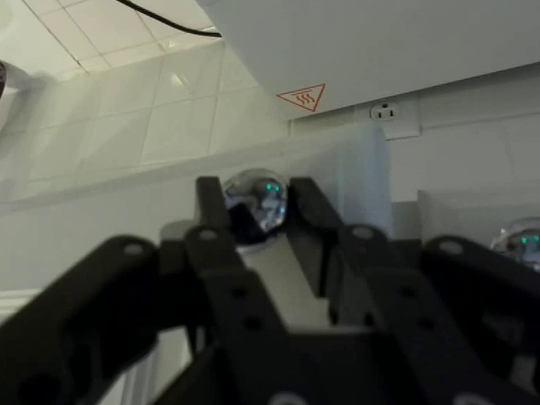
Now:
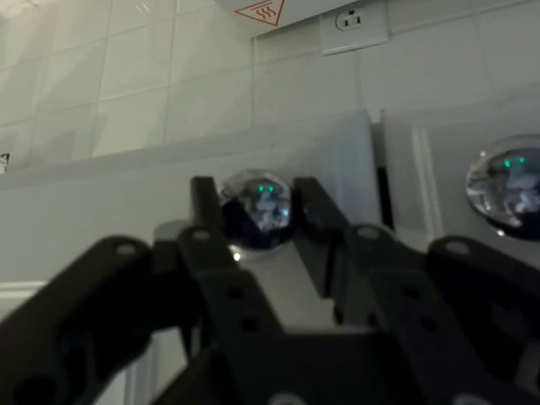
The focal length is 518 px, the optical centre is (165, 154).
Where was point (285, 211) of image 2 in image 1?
moved
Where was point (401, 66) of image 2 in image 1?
[430, 159]
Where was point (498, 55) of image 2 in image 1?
[524, 158]
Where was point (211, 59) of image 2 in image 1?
[249, 136]
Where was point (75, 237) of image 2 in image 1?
hidden
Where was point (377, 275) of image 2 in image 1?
on the gripper
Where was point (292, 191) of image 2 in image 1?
on the gripper
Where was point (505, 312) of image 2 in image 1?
on the gripper
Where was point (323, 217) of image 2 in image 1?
on the gripper
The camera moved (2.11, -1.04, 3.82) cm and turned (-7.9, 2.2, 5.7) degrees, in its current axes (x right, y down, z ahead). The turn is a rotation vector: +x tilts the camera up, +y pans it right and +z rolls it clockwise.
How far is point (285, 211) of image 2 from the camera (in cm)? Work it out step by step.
Same point in image 1: it moved, so can't triangulate
Depth by eye ~ 16.7 cm
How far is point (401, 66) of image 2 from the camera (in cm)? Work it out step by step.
Same point in image 1: (430, 159)
Lens distortion: small
Without the rotation = (430, 159) rotated by (7.9, -2.2, -5.7) degrees = (404, 63)
Disparity in x = 404 - 401 = 3 px, too small to triangulate
Depth by eye ~ 53.0 cm
